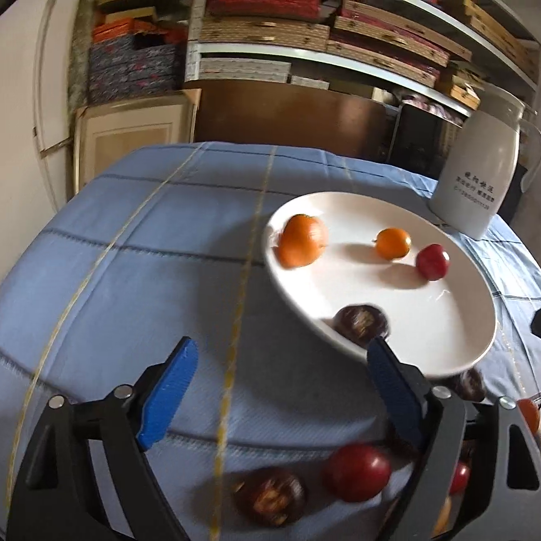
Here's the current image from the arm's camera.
Moving straight from the camera at a steady speed, which of the small orange fruit @ (x=302, y=241) or the white jug would be reached later?

The white jug.

Would the NumPy slice img[:, :img.shape[1] // 2] include the part of the white oval plate @ (x=443, y=322)?

No.

A gripper starting at the camera moves straight at a fixed speed. Which of the white jug or the small orange fruit @ (x=302, y=241) takes more time to reach?

The white jug.

Someone meant to say 'the left one' of the white jug and the small orange fruit @ (x=302, y=241), as the camera sees them, but said 'the right one' by mistake. Which did they intend, the small orange fruit @ (x=302, y=241) or the white jug?

The small orange fruit.

Working rightmost-first in the camera view, which should be grasped before the other, the white jug or the small orange fruit @ (x=302, y=241)?

The white jug.

In normalised coordinates running from -1 at the left edge to +1 at the right edge, is the red fruit @ (x=432, y=261)'s horizontal coordinate positive or negative?

Positive.

